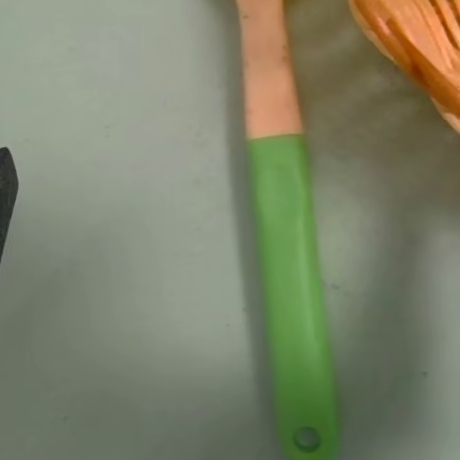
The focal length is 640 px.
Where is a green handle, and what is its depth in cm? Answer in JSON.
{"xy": [293, 289], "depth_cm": 14.8}
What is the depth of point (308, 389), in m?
0.15
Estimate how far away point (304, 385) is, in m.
0.15
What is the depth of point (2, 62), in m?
0.18
